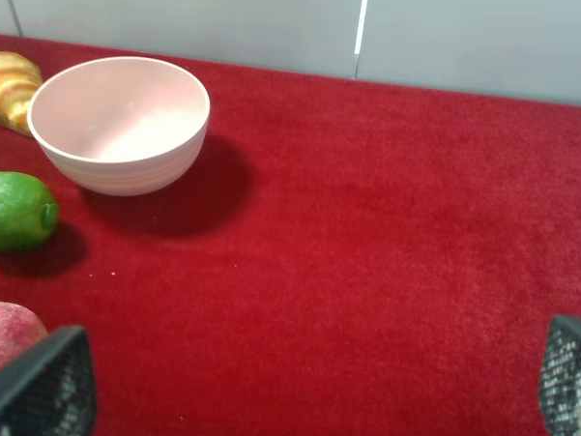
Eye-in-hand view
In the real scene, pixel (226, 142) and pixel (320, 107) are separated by 114 mm, point to point.
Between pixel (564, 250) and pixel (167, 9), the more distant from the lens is pixel (167, 9).
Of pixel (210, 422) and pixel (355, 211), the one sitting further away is pixel (355, 211).
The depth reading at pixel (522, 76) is 674 mm.
